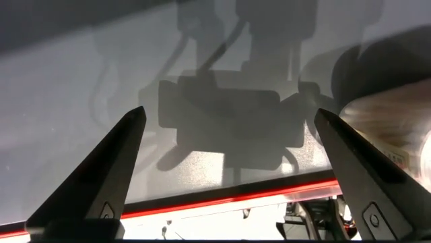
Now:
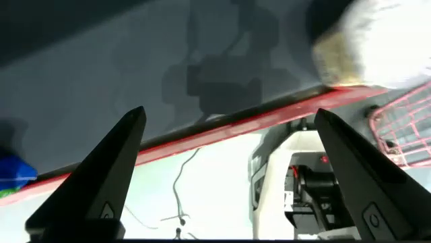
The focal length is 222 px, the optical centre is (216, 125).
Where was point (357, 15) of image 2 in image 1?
out of view
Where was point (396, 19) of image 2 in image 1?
out of view
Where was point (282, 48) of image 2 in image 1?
[313, 105]
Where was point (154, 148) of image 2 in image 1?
[128, 214]
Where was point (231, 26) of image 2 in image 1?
[243, 67]
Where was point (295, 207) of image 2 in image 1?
[286, 216]
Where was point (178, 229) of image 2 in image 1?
[164, 227]
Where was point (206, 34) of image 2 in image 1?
[207, 74]
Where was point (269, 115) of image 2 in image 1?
[285, 192]
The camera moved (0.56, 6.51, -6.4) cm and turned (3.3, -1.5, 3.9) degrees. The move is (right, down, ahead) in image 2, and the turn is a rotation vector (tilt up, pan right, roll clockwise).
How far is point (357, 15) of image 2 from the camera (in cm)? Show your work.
Match in image 1: out of view, so can't triangulate
Depth by eye ≈ 12.9 cm
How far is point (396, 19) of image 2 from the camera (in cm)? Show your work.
Match in image 1: out of view, so can't triangulate
Depth by eye ≈ 12.7 cm
